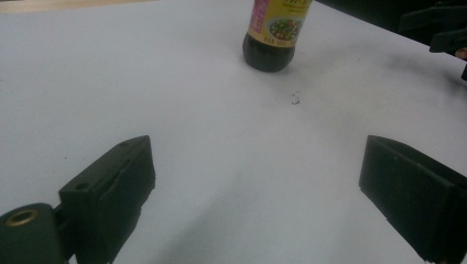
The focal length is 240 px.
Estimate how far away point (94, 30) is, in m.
0.295
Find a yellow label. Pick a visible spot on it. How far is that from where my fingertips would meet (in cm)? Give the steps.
Where the fingertips would meet: pixel (253, 147), depth ≈ 11.4 cm
Yellow label: pixel (278, 14), depth ≈ 24.8 cm
Forward = object depth - fingertip depth = 24.8 - 11.4 = 13.4 cm
Right of the fingertips ≈ 3.7 cm
Down from the fingertips ≈ -13.0 cm
Straight-line distance = √(forward² + right² + down²) = √(13.4² + 3.7² + (-13.0)²) = 19.0 cm
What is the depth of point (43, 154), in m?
0.164
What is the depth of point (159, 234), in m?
0.141
